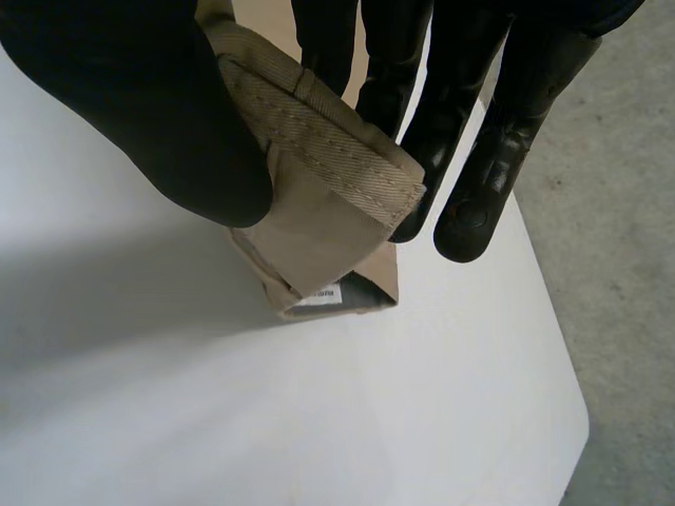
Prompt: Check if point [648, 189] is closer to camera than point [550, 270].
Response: yes

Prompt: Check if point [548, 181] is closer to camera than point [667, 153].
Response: no

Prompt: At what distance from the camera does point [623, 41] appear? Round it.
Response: 25 inches

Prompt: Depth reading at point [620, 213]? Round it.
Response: 27 inches

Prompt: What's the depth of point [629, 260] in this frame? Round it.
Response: 27 inches

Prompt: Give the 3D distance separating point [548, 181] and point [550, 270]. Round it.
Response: 6 inches

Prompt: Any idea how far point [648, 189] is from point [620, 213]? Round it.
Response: 2 inches

